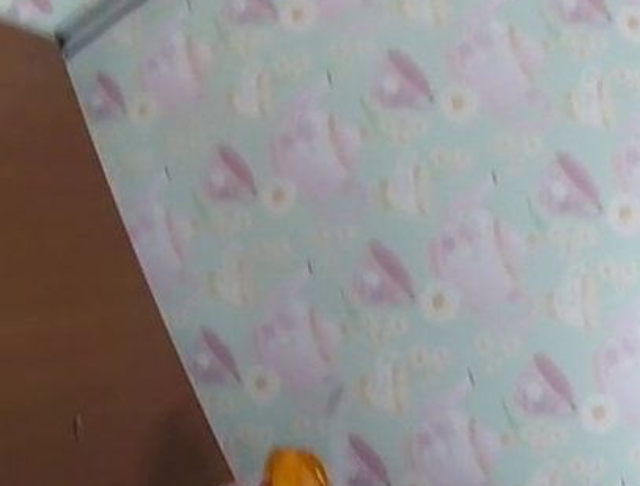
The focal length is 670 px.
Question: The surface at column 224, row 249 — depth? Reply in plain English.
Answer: The depth is 68.6 centimeters.

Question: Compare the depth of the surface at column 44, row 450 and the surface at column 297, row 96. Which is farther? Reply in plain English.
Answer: The surface at column 297, row 96, it's more distant.

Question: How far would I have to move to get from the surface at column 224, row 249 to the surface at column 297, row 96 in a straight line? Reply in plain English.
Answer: That's roughly 17.4 centimeters.

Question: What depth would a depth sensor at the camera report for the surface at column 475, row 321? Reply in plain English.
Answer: Approximately 61.6 centimeters.

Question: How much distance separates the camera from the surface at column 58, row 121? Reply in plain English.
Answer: 60.4 centimeters, roughly.

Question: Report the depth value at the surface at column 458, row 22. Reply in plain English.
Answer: The surface at column 458, row 22 sits about 62.4 centimeters away.

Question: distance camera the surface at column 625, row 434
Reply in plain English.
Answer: Estimated at 57.0 centimeters.

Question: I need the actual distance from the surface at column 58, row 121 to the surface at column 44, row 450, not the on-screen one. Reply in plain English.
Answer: ~33.4 centimeters

